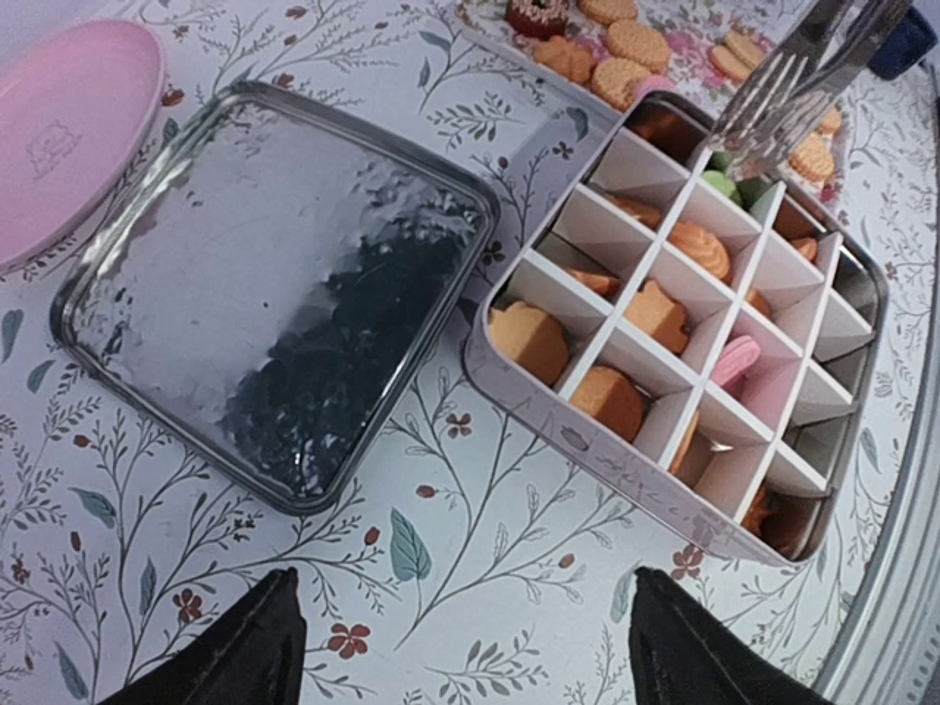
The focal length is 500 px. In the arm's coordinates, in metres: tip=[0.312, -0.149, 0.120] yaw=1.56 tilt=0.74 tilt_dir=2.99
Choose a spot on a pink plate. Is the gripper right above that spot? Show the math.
Pink plate: pixel (80, 96)
Going straight down, the gripper lands at: (434, 540)
Error right in the image: about -0.252 m
Error up in the image: about 0.255 m
Image right, in the arm's axes = (cos(yaw), sin(yaw)) = (cos(1.56), sin(1.56)) = (0.011, 1.000)
Image up, in the arm's axes = (-sin(yaw), cos(yaw)) = (-1.000, 0.011)
Move = error right * image right + error up * image up = -0.252 * (0.011, 1.000) + 0.255 * (-1.000, 0.011) = (-0.258, -0.249) m
New position = tip + move = (0.312, -0.149) + (-0.258, -0.249) = (0.054, -0.398) m
Distance to move = sqrt((-0.258)^2 + (-0.249)^2) = 0.359 m
Lined up (within 0.02 m)? 0.359 >= 0.02, so no
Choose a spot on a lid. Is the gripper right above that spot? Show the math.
Lid: pixel (269, 290)
Going straight down, the gripper lands at: (434, 540)
Error right in the image: about -0.080 m
Error up in the image: about 0.112 m
Image right, in the arm's axes = (cos(yaw), sin(yaw)) = (cos(1.56), sin(1.56)) = (0.011, 1.000)
Image up, in the arm's axes = (-sin(yaw), cos(yaw)) = (-1.000, 0.011)
Move = error right * image right + error up * image up = -0.080 * (0.011, 1.000) + 0.112 * (-1.000, 0.011) = (-0.113, -0.079) m
New position = tip + move = (0.312, -0.149) + (-0.113, -0.079) = (0.199, -0.228) m
Distance to move = sqrt((-0.113)^2 + (-0.079)^2) = 0.138 m
Lined up (within 0.02 m)? 0.138 >= 0.02, so no
